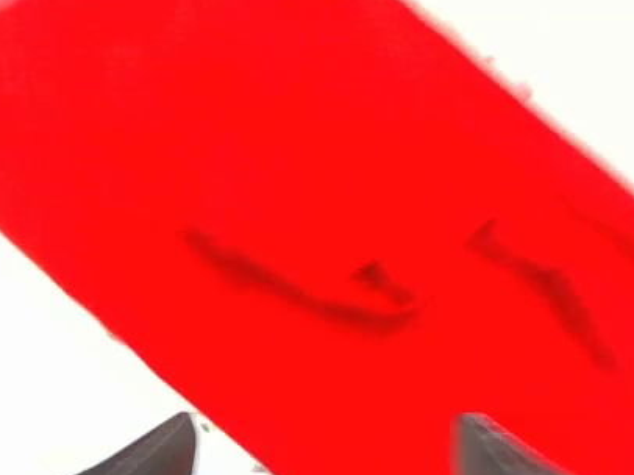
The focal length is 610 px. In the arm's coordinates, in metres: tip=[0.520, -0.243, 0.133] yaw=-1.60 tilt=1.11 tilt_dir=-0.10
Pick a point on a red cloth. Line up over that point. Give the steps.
Red cloth: pixel (352, 249)
Spot straight below the gripper: (298, 452)
Error right in the picture ≈ 0.022 m
Error up in the picture ≈ 0.092 m
Picture right, in the arm's axes = (cos(yaw), sin(yaw)) = (cos(-1.60), sin(-1.60)) = (-0.029, -1.000)
Picture up, in the arm's axes = (-sin(yaw), cos(yaw)) = (1.000, -0.029)
Move = error right × picture right + error up × picture up = 0.022 × (-0.029, -1.000) + 0.092 × (1.000, -0.029) = (0.091, -0.025) m
Goal = tip + move = (0.520, -0.243) + (0.091, -0.025) = (0.611, -0.268) m
Distance to move = √(0.091² + (-0.025)²) = 0.094 m
Lined up before the move (within 0.02 m)? 0.094 ≥ 0.02, so no
